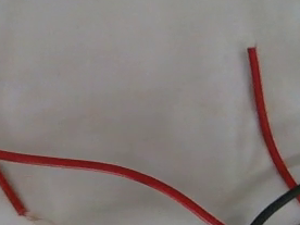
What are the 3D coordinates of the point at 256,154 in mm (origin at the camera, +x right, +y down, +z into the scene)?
(39, 16, 163)

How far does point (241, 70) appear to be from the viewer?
16.3cm

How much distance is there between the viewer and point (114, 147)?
160mm

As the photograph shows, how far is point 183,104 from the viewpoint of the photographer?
0.162m

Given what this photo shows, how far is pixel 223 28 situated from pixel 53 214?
0.094m

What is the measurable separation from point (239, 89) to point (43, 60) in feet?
0.244

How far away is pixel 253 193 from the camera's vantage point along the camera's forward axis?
16.2 centimetres

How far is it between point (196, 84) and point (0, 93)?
0.243 ft

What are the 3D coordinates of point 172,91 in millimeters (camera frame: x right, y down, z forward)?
(8, -8, 162)

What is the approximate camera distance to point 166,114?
161mm

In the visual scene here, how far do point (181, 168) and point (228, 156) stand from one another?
18mm

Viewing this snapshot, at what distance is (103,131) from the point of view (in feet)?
0.526

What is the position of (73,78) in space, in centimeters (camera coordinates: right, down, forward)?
(-2.9, -1.3, 16.0)

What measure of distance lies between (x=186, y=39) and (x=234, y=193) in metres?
0.060

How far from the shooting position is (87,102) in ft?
0.526

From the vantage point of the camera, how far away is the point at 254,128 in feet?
0.534

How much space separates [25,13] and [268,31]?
91mm

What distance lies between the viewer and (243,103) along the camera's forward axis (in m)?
0.163
